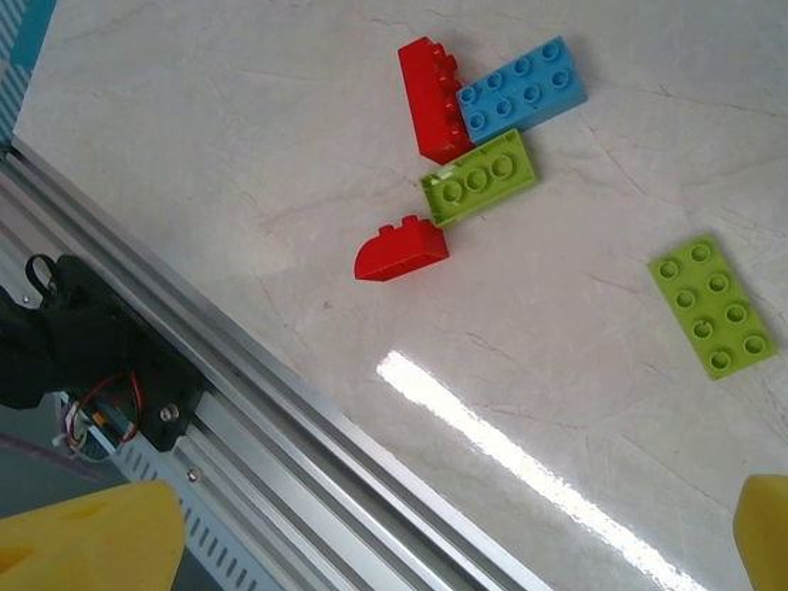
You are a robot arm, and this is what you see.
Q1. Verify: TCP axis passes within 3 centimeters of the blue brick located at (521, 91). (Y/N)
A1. N

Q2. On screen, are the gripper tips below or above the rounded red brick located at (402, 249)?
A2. below

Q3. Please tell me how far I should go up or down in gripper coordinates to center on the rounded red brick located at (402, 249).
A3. 4.0 centimeters down

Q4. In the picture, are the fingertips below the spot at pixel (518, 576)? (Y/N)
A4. N

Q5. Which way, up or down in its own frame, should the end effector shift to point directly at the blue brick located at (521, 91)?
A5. up

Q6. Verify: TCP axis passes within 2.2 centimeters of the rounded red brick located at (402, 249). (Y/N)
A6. N

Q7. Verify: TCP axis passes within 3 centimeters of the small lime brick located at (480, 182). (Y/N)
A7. Y

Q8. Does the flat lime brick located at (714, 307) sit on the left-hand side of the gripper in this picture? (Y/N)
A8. N

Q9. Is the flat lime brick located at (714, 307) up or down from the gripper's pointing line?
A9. down

